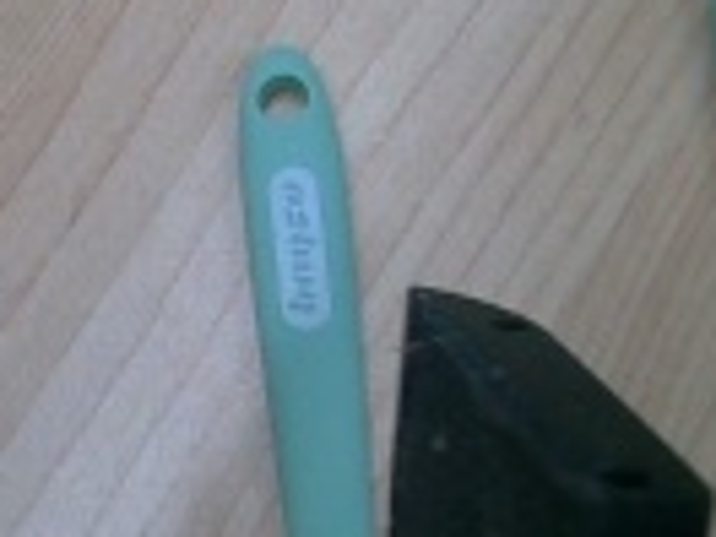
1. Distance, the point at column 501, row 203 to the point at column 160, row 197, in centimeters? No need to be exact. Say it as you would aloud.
five centimetres
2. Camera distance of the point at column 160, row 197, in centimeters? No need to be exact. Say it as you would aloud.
eighteen centimetres
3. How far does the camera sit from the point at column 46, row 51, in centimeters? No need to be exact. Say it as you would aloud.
nineteen centimetres
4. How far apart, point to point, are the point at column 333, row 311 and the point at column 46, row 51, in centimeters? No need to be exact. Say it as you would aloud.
seven centimetres
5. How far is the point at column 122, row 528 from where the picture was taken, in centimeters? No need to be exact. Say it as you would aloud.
seventeen centimetres
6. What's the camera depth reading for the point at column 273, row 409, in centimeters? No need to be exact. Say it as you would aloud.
seventeen centimetres
